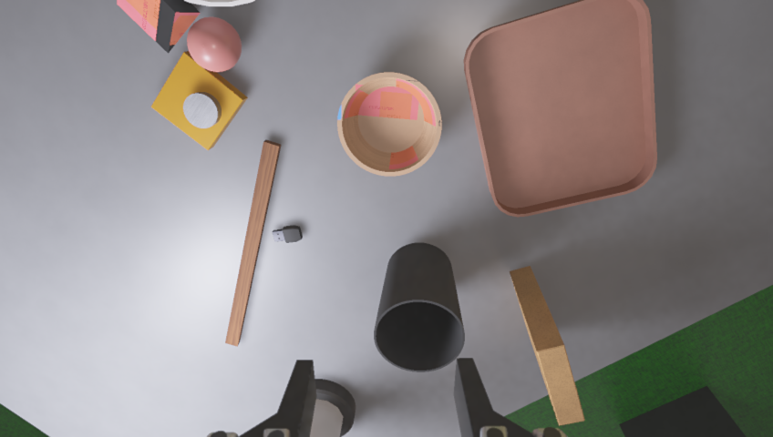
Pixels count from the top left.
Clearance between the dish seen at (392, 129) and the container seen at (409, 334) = 8.4 centimeters
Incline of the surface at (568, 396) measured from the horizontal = 0°
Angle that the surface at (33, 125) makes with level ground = 0°
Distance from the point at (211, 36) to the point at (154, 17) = 5.9 centimeters
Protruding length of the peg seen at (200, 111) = 0.9 centimeters
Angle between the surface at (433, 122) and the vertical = 23°
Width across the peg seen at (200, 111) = 3.1 centimeters
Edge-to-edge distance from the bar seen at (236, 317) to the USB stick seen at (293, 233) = 1.0 centimeters
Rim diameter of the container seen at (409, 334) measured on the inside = 7.4 centimeters
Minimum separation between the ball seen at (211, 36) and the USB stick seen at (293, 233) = 16.0 centimeters
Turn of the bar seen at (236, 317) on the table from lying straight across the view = 73°
